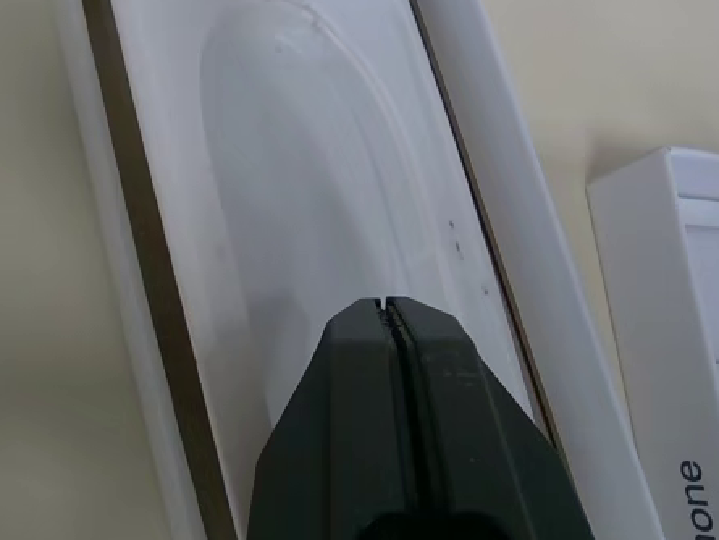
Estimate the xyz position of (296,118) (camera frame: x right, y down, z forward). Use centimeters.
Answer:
(-1.4, -3.3, 13.7)

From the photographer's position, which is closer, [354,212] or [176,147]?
[176,147]

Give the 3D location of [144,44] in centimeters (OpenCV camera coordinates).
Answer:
(-3.5, -3.7, 10.1)

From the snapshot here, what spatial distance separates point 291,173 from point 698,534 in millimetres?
127

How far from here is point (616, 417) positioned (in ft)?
0.490

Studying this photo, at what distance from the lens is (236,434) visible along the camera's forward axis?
0.284 feet

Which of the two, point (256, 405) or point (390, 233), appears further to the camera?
point (390, 233)

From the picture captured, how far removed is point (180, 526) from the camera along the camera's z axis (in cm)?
9.9

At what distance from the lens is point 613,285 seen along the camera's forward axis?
170 mm

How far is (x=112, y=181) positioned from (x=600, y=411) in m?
0.118

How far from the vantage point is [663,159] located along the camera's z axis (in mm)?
165

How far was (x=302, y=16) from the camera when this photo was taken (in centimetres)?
14.2

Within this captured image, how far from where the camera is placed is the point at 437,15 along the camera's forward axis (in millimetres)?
167

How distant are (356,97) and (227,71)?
0.116 ft

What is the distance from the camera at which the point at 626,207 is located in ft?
0.563

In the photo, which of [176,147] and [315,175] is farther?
[315,175]

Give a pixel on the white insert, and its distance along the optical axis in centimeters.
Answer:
(327, 181), 13.9 centimeters
